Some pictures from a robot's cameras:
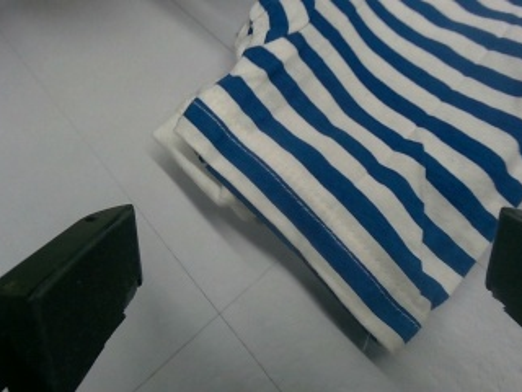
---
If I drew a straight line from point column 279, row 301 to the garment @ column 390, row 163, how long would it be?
A straight line from point column 279, row 301 to the garment @ column 390, row 163 would be 0.072 m long.
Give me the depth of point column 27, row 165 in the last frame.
The camera is separated from point column 27, row 165 in the last frame by 0.189 m.
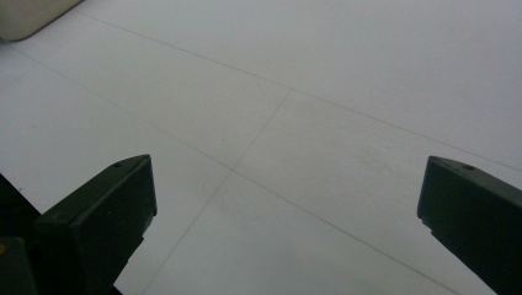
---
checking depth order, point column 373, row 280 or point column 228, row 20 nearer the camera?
Comparing how far point column 373, row 280 and point column 228, row 20 are from the camera, the nearer is point column 373, row 280.
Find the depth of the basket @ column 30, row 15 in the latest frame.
The basket @ column 30, row 15 in the latest frame appears at a camera distance of 0.346 m.
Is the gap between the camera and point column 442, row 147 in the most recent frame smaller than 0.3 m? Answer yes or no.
Yes.
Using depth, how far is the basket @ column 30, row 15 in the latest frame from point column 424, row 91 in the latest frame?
As the crow flies, the basket @ column 30, row 15 in the latest frame to point column 424, row 91 in the latest frame is 0.469 m.
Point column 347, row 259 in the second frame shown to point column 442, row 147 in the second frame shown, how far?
The 3D distance between point column 347, row 259 in the second frame shown and point column 442, row 147 in the second frame shown comes to 0.106 m.
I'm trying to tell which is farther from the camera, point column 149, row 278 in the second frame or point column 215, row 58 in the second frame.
Comparing point column 215, row 58 in the second frame and point column 149, row 278 in the second frame, the more distant object is point column 215, row 58 in the second frame.
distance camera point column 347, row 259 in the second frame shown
The range from the camera to point column 347, row 259 in the second frame shown is 0.162 m.
